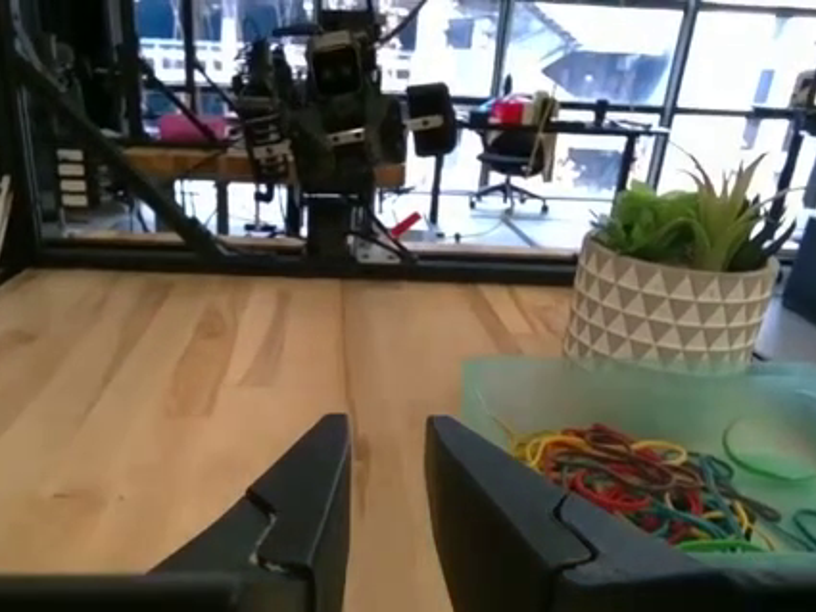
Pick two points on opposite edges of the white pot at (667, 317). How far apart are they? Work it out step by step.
True size ≈ 7.0 cm
Edges: (664, 368), (676, 267)
Size in the image = √((676 - 664)² + (368 - 267)²) = 102 px
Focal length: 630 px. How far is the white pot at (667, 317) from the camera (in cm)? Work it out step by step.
Depth = focal length × true size / size in the image = 630 × 7.0 / 102 = 43.2 cm
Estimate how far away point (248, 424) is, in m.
0.44
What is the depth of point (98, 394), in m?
0.47
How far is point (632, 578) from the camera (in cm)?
4.9
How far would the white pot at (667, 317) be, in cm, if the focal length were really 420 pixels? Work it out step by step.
Depth = focal length × true size / size in the image = 420 × 7.0 / 102 = 28.8 cm
